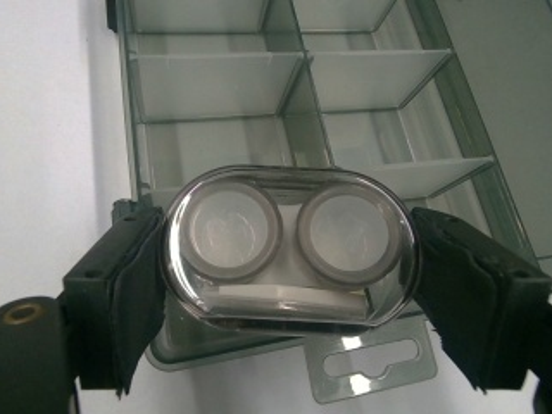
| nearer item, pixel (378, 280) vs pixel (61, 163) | pixel (378, 280) |
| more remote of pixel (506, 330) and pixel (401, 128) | pixel (401, 128) |
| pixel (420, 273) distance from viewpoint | 84 millimetres |
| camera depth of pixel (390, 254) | 82 millimetres |
